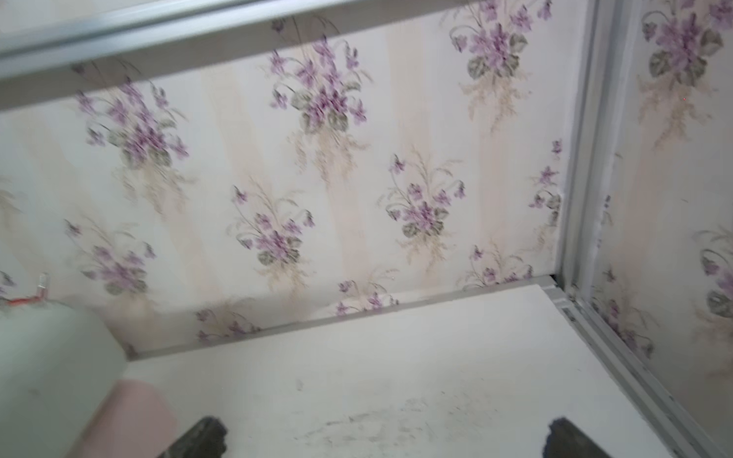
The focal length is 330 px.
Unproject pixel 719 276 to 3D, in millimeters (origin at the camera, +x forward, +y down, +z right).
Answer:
(299, 43, 334)

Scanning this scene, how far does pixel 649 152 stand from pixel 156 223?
24.50 inches

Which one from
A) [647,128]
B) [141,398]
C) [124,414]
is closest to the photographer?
[124,414]

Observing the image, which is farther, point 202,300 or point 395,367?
point 202,300

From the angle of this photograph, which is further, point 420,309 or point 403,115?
point 420,309

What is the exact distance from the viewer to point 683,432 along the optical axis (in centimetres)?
31.7

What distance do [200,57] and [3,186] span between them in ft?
1.007

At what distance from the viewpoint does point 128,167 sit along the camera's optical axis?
0.444m

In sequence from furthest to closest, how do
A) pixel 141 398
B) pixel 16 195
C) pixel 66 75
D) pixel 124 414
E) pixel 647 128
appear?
pixel 16 195 → pixel 66 75 → pixel 647 128 → pixel 141 398 → pixel 124 414

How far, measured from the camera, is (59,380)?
0.183 meters

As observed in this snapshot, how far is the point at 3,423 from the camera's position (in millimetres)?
154

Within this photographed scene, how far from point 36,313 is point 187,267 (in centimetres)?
32.3

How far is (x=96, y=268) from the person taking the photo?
49.4cm

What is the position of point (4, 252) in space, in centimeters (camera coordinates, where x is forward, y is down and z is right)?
(47.5, 3.2, -50.2)

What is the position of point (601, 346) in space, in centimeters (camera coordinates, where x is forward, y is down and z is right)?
(40.0, 13.9, 29.6)

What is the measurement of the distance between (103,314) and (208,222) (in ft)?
0.763

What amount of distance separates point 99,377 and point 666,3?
550 millimetres

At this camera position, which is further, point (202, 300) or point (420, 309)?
point (202, 300)

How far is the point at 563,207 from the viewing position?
0.494 meters

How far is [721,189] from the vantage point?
0.949ft

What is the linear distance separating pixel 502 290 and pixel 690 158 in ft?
0.863

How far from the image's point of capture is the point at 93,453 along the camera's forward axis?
0.205 m

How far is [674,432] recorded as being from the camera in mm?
309
